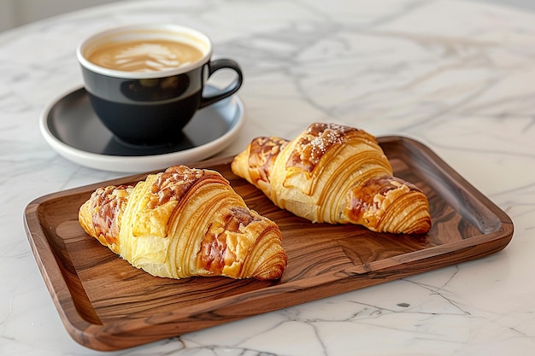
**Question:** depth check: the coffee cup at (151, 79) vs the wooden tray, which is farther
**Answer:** The coffee cup.

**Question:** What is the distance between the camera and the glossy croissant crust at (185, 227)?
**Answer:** 732 mm.

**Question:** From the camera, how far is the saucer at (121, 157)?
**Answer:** 858 mm.

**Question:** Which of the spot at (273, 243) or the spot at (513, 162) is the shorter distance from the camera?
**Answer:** The spot at (273, 243).

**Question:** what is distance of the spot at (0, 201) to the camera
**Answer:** 842 mm.

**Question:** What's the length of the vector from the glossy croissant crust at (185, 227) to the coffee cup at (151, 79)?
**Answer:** 165 mm.

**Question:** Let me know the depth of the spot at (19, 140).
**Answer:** 931 mm.

